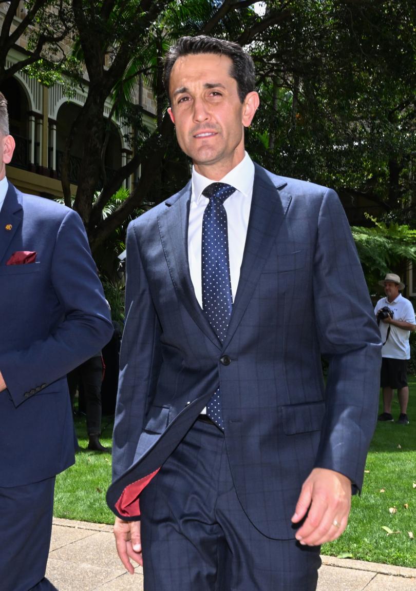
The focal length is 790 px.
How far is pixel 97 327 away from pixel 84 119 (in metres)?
11.4

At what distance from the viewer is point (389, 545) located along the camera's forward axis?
18.1ft

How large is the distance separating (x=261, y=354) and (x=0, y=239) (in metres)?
1.20

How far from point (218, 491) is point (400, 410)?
11.6m

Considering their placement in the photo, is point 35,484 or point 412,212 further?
point 412,212

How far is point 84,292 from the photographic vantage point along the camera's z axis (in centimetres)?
297

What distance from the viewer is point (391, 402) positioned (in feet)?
41.9

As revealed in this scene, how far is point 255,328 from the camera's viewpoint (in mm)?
2406

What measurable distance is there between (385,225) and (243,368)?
24.9m

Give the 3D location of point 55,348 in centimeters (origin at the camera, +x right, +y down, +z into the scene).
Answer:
(-55, 19, 285)

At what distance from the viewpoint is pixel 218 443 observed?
2447mm

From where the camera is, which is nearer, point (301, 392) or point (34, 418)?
point (301, 392)

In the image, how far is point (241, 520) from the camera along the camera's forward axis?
2379mm

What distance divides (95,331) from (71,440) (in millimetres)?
484

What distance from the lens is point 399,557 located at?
5.24 metres

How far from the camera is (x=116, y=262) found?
57.9ft

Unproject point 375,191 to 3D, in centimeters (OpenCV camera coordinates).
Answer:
(735, -457, 3459)

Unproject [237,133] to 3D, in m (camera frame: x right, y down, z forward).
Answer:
(0.10, -0.56, 2.69)

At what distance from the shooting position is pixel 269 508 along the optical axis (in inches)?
92.8

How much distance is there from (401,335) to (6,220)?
33.4 feet

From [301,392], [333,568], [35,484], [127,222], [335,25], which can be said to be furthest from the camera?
[127,222]

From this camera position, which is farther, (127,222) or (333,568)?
(127,222)

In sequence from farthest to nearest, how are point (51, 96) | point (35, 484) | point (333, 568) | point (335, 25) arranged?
1. point (51, 96)
2. point (335, 25)
3. point (333, 568)
4. point (35, 484)
